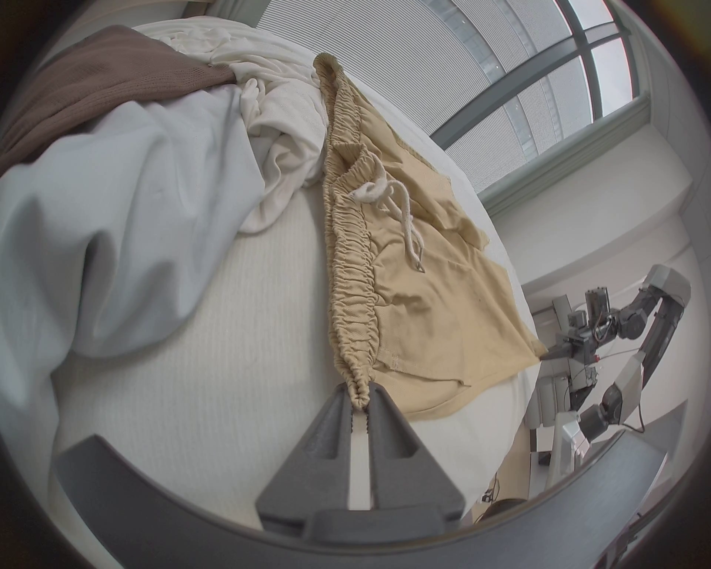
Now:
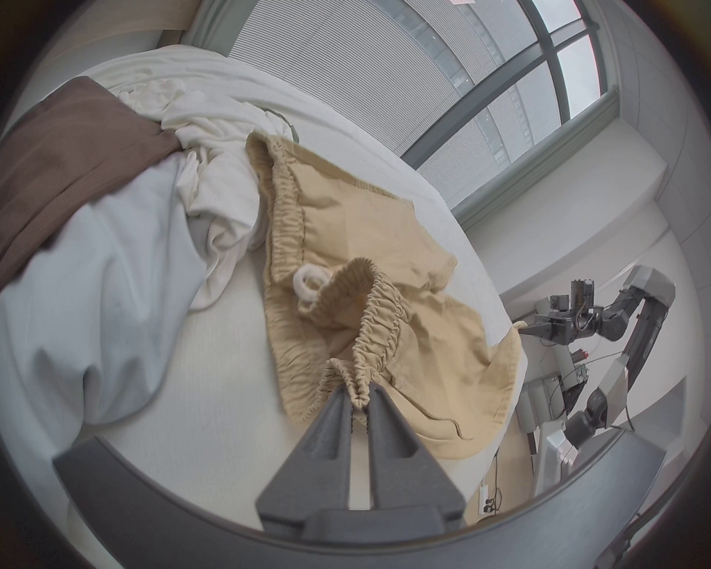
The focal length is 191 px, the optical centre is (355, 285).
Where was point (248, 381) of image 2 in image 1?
[303, 318]
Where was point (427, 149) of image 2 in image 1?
[454, 132]
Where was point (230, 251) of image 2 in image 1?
[291, 175]
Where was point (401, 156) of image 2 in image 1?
[430, 135]
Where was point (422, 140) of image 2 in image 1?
[451, 121]
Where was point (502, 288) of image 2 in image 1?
[520, 281]
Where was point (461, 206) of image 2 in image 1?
[486, 192]
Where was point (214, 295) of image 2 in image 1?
[269, 219]
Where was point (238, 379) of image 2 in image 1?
[292, 313]
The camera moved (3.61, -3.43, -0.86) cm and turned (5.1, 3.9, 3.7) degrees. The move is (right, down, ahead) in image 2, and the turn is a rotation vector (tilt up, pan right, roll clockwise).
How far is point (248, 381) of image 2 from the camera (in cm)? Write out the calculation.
In image 1: (303, 318)
Lens distortion: too large to triangulate
Estimated depth ≈ 10.7 cm
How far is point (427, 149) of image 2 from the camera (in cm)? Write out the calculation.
In image 1: (454, 132)
Lens distortion: too large to triangulate
Estimated depth ≈ 112.6 cm
